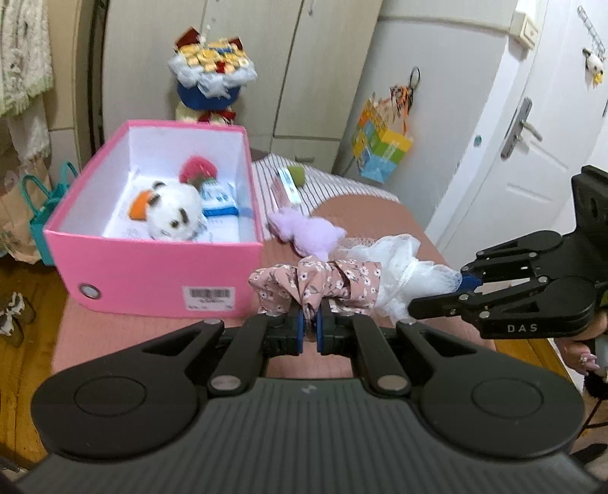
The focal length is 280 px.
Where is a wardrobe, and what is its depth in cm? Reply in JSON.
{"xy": [307, 48], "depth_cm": 94.3}
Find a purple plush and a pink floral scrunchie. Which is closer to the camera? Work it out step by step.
Purple plush: at (313, 235), depth ≈ 38.8 cm
Pink floral scrunchie: at (351, 284), depth ≈ 14.5 cm
Depths: 14.5 < 38.8
Closer: pink floral scrunchie
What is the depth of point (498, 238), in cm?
100.4
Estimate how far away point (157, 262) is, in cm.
21.2
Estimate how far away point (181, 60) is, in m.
0.614
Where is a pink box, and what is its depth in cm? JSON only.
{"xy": [110, 266], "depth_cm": 20.3}
